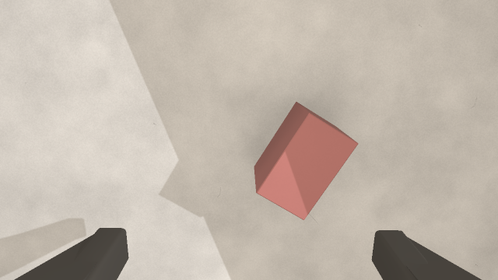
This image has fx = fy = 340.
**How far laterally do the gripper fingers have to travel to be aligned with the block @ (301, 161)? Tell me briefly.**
Something like 2.7 cm right.

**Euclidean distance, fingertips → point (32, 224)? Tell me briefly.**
Roughly 19.1 cm.

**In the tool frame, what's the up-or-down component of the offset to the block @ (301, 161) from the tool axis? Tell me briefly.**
0.7 cm up in the tool frame.

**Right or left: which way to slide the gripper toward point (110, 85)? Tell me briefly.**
Left!

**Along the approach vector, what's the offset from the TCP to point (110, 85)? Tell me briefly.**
Roughly 11.2 cm ahead of the tips.

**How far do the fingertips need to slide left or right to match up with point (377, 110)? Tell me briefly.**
Best guess: 8.2 cm right.

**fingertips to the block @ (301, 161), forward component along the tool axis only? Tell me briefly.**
It's 6.5 cm.

